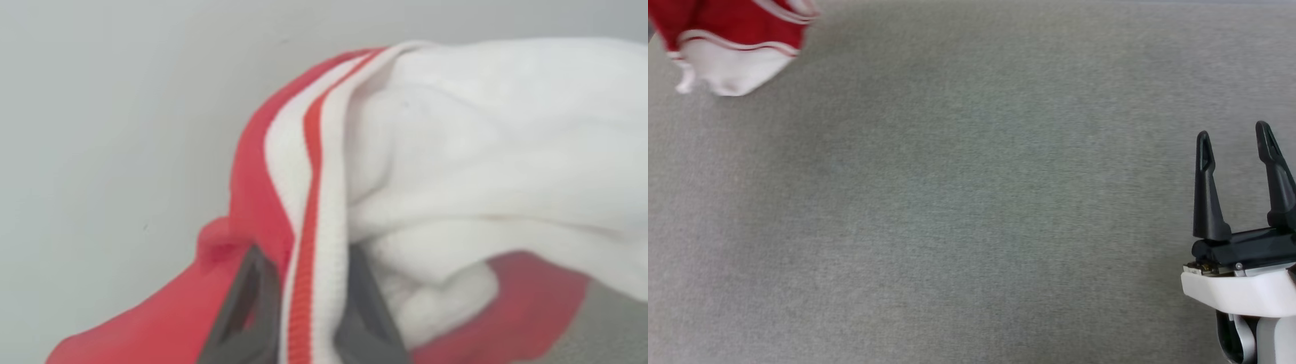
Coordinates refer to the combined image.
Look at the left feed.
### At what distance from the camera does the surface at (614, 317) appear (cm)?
about 38.1 centimetres

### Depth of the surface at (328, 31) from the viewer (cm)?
about 44.8 centimetres

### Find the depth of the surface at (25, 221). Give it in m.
about 0.539 metres

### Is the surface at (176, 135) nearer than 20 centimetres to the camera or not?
no

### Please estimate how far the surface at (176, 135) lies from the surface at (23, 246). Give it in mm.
about 216 millimetres

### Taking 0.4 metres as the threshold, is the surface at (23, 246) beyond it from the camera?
yes

